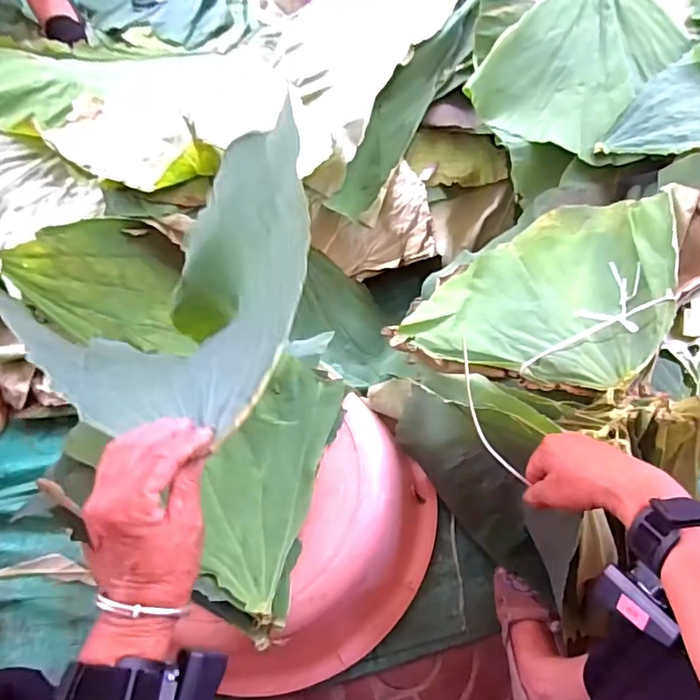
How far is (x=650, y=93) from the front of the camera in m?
0.78

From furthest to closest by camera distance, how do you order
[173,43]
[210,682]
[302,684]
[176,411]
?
[173,43] → [302,684] → [176,411] → [210,682]

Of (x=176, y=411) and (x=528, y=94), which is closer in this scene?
(x=176, y=411)

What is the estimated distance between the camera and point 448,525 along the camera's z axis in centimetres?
73.3

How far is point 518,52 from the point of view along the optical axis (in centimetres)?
81.3

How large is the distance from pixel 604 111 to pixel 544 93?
0.09 m

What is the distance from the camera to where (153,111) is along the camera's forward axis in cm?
97.6

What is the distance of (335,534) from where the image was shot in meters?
0.60

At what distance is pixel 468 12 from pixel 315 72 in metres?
0.25

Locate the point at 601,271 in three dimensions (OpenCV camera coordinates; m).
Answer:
(0.336, -0.100, 0.707)

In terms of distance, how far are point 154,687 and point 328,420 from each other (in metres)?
0.38

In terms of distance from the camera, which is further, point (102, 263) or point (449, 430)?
point (102, 263)

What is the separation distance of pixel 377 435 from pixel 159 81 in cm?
69.9

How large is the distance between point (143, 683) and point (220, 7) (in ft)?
4.39

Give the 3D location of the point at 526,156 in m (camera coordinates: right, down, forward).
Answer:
(0.249, -0.256, 0.777)

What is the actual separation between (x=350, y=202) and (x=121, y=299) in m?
0.38

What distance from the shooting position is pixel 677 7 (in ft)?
2.95

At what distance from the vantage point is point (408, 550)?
2.324 feet

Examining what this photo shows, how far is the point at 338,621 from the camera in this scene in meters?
0.67

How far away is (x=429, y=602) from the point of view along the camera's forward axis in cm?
68.9

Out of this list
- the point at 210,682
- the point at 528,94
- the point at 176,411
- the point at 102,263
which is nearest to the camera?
the point at 210,682

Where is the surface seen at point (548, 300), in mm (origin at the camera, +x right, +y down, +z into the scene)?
(265, -62, 708)

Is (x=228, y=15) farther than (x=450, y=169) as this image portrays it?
Yes
